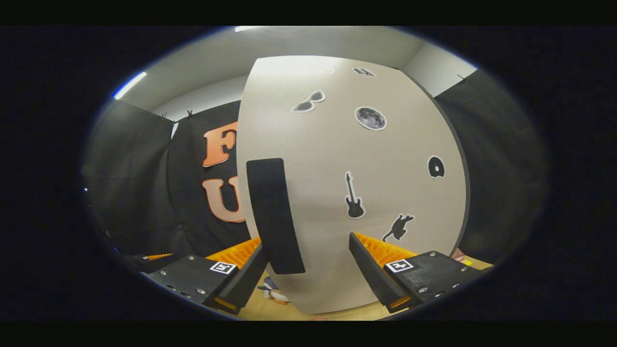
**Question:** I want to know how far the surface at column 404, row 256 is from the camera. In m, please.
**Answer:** 0.082 metres.

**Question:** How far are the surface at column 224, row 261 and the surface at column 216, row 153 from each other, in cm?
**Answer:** 87.5 centimetres.

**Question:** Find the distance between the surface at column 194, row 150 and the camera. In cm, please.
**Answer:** 76.7 centimetres.

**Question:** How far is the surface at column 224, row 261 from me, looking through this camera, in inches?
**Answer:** 3.2 inches.

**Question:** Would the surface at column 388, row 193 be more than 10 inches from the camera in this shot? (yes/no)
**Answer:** No.

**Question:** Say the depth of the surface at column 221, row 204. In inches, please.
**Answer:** 29.4 inches.

